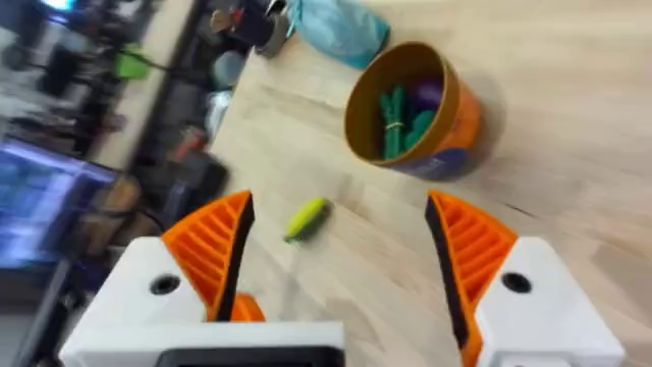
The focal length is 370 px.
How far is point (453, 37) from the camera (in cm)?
48.6
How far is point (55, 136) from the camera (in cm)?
311.9
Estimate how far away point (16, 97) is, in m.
2.909
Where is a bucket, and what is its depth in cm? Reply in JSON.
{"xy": [414, 107], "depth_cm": 44.8}
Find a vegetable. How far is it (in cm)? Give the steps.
Location: (305, 216)
Endpoints: (290, 243), (326, 198)
Size in pixels = √((326 − 290)² + (243 − 198)²) = 58 px
True size ≈ 9.3 cm
Distance = focal length × true size / size in pixels = 370 × 9.3 / 58 = 59.3 cm
